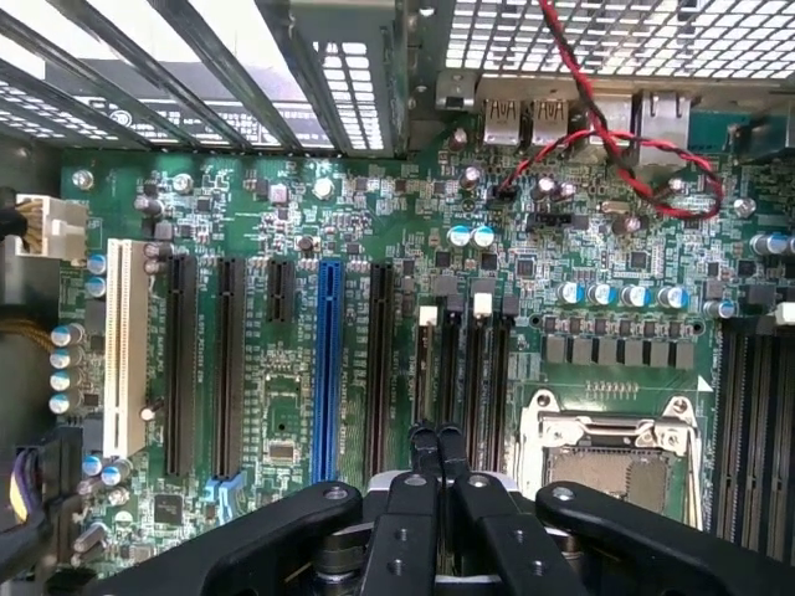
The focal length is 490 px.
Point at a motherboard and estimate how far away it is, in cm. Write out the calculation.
Position in the image: (271, 313)
Opposite edges: (80, 362), (765, 310)
Apparent size = √((765 − 80)² + (362 − 310)²) = 687 px
Physical size ≈ 28.0 cm
Depth = focal length × physical size / apparent size = 490 × 28.0 / 687 = 20.0 cm
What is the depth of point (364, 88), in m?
0.126
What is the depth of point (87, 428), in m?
0.199
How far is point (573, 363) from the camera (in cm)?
19.2
